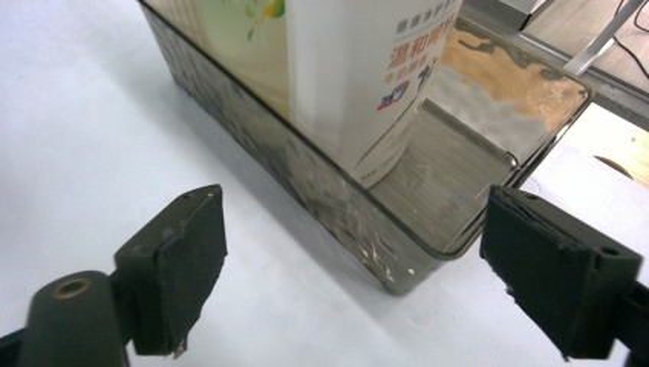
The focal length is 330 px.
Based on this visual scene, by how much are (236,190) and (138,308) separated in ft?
0.558

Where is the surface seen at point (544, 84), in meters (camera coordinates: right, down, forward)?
(0.139, -0.062, 0.208)

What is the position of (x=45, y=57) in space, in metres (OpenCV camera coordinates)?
(-0.248, -0.112, 0.294)

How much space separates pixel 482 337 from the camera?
189 mm

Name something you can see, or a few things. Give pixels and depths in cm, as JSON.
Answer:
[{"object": "white bottle", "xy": [360, 69], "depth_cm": 13.3}]

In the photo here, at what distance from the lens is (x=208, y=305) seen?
193mm

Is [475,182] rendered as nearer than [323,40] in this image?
No

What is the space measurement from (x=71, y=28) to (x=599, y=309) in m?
0.426

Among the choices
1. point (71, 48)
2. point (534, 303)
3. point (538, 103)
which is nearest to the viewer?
point (534, 303)

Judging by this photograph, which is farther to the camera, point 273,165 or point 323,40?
point 273,165

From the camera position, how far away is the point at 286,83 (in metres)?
0.189

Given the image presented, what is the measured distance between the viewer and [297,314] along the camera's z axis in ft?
0.630

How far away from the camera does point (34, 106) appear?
0.265 m

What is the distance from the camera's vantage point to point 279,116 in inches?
6.63

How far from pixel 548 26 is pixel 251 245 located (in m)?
1.723

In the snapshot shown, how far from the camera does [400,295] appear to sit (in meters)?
0.200

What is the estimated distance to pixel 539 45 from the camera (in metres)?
1.353

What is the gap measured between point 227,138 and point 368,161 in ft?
0.391
